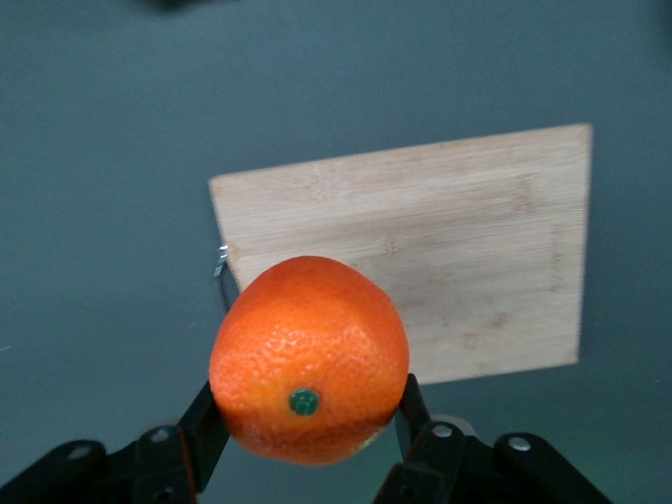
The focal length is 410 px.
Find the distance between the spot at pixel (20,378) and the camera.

roughly 42.8 cm

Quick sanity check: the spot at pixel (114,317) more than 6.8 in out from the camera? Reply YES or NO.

YES

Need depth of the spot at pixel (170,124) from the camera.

roughly 35.0 cm

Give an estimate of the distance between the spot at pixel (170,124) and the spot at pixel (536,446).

roughly 35.5 cm

